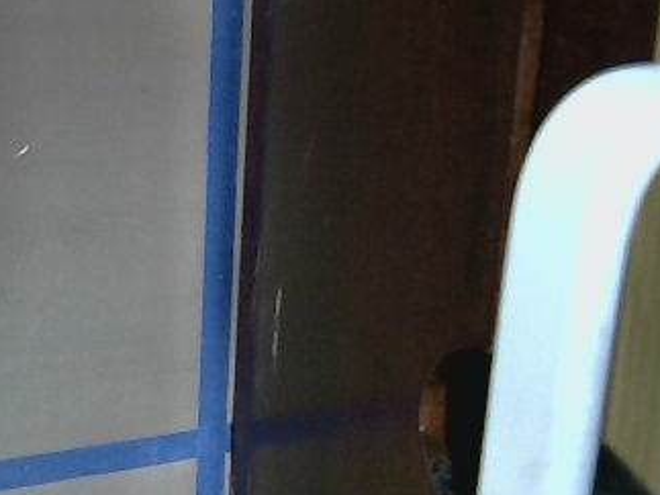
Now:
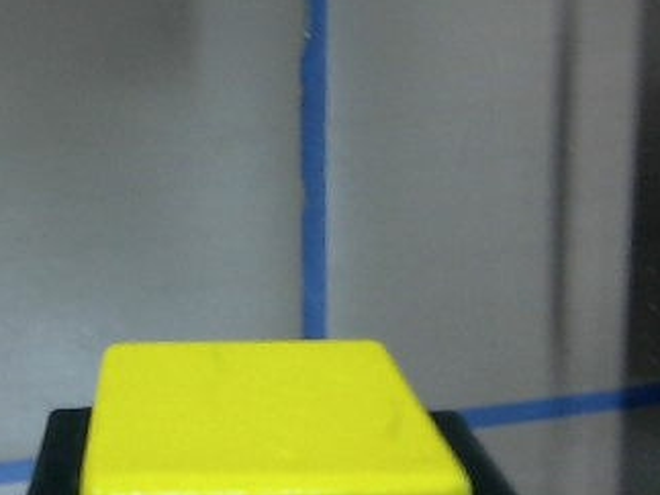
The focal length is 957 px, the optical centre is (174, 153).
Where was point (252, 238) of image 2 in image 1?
out of view
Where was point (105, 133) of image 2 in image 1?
out of view
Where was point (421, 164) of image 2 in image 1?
out of view
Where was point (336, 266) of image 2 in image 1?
out of view
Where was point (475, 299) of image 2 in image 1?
out of view
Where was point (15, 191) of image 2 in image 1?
out of view
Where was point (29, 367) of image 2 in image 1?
out of view
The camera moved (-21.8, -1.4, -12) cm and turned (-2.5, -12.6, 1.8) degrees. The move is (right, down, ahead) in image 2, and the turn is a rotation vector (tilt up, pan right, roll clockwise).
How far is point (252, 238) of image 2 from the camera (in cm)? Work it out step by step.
In image 1: out of view, so can't triangulate
Depth ≈ 37.2 cm
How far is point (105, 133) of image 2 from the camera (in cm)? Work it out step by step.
In image 1: out of view, so can't triangulate
Depth ≈ 35.3 cm
